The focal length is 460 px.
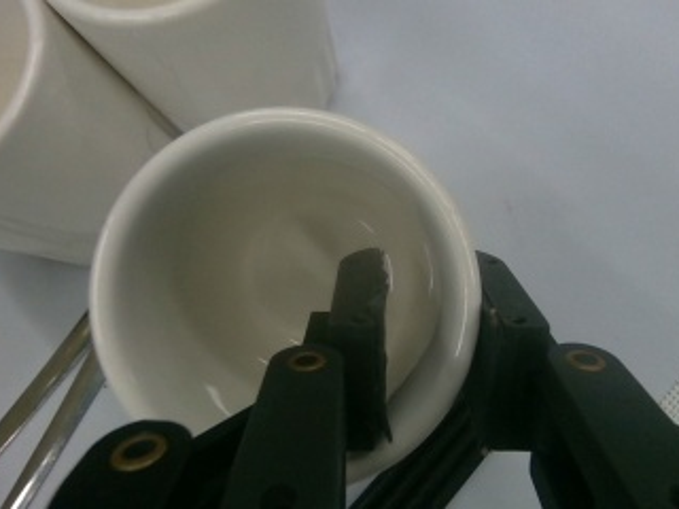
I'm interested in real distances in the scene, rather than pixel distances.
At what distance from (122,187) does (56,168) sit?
21 mm

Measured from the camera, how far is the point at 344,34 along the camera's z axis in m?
0.169

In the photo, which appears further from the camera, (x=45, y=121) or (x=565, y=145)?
(x=565, y=145)

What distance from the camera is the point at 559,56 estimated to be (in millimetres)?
153

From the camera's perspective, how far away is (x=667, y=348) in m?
0.127

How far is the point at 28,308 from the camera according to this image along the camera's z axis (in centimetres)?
16.6

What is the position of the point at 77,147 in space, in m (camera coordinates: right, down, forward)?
(-0.062, -0.025, 0.114)

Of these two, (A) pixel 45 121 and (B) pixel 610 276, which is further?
(B) pixel 610 276

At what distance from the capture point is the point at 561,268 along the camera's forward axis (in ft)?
0.450

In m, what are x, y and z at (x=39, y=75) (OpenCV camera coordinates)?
(-0.062, -0.037, 0.101)

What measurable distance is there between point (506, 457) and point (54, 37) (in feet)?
0.506

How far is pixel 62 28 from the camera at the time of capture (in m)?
0.108

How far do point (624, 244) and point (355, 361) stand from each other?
0.108 m

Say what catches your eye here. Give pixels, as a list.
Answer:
- small white ceramic cup [276, 264]

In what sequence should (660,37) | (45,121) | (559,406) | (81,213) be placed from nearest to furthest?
(559,406) → (45,121) → (81,213) → (660,37)

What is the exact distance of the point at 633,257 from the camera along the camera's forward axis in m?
0.134

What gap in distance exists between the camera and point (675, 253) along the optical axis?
13.2 centimetres

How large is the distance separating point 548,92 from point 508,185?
0.120 feet
